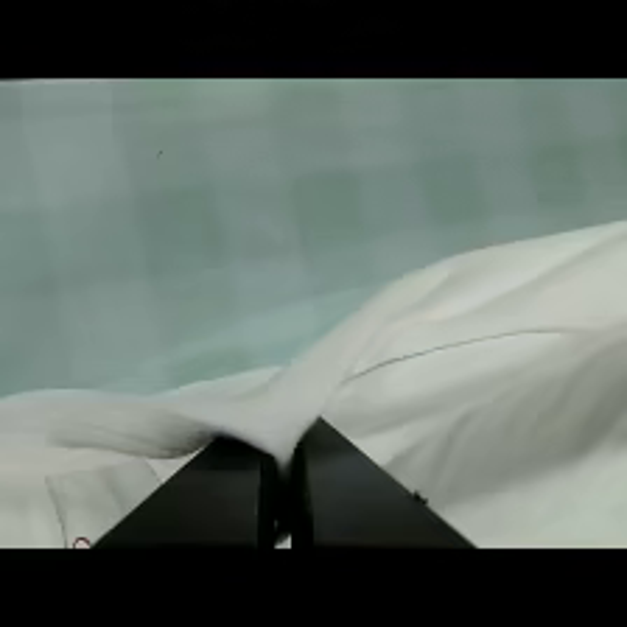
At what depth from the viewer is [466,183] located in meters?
0.372

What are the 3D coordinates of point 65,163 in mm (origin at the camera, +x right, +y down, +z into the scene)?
(-99, -71, 295)

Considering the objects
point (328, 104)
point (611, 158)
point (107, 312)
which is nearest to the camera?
point (107, 312)

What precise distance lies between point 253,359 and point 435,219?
0.422ft

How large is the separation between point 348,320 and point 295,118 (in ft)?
0.345

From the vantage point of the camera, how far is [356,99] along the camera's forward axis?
35.4 centimetres

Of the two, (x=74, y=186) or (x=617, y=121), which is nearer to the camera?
(x=74, y=186)

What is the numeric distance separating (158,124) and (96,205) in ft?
0.163

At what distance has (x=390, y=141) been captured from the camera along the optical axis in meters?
0.358

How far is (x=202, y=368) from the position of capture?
12.03 inches

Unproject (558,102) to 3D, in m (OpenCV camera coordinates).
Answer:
(0.160, -0.134, 0.405)

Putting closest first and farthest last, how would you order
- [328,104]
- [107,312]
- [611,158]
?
[107,312] < [328,104] < [611,158]

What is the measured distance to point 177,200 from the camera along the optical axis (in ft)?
1.021

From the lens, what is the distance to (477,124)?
1.247 ft

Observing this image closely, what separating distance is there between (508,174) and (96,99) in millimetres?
227

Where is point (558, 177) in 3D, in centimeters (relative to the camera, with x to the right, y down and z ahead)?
(15.7, -8.7, 39.7)

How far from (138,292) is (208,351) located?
0.041 meters

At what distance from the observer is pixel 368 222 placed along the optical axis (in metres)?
0.346

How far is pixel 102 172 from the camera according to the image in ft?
0.985

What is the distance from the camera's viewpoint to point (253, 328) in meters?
0.316

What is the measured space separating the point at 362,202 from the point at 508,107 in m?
0.117

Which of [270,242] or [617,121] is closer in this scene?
[270,242]

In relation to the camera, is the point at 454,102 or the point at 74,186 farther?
the point at 454,102
